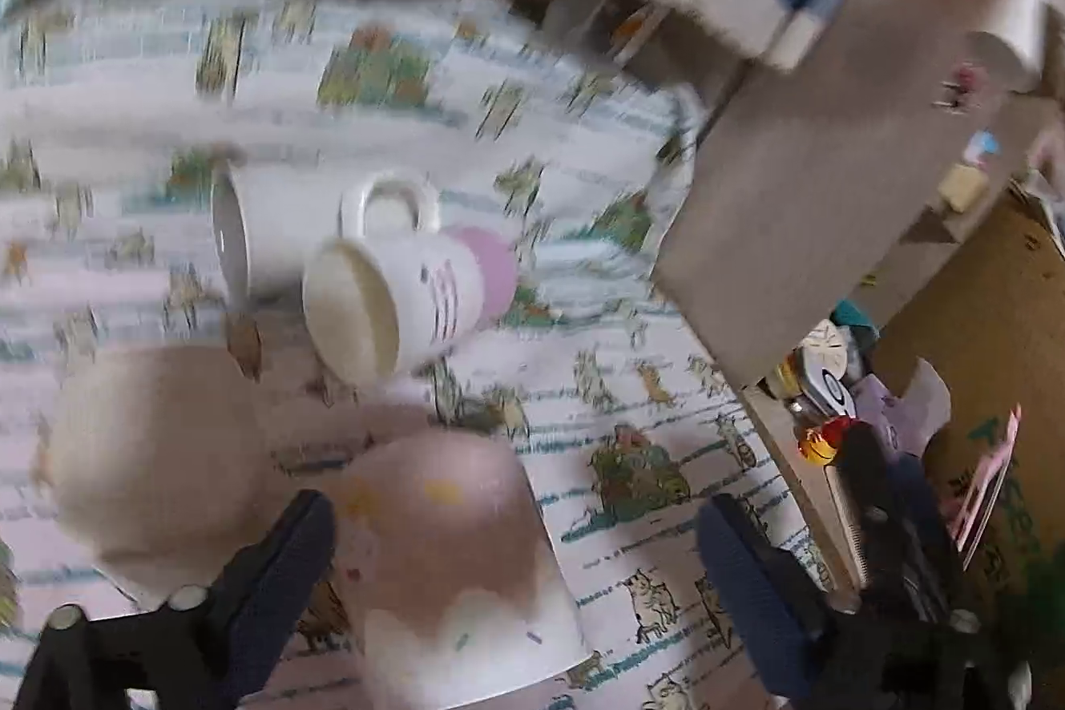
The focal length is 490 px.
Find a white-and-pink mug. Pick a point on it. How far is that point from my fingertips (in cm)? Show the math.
Where the fingertips would meet: at (510, 489), depth ≈ 13.1 cm
White-and-pink mug: at (409, 291), depth ≈ 21.6 cm
Ahead = object depth − fingertip depth = 21.6 − 13.1 = 8.5 cm
Right of the fingertips ≈ -4.5 cm
Down from the fingertips ≈ -6.6 cm
Distance = √(ahead² + right² + down²) = √(8.5² + (-4.5)² + (-6.6)²) = 11.7 cm
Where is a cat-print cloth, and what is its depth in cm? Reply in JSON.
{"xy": [595, 339], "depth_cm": 35.5}
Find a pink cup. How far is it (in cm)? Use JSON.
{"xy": [463, 567], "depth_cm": 13.8}
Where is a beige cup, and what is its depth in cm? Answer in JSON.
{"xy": [155, 459], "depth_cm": 10.1}
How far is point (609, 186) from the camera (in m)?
0.431
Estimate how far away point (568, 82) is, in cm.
32.6
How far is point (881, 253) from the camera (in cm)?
28.7
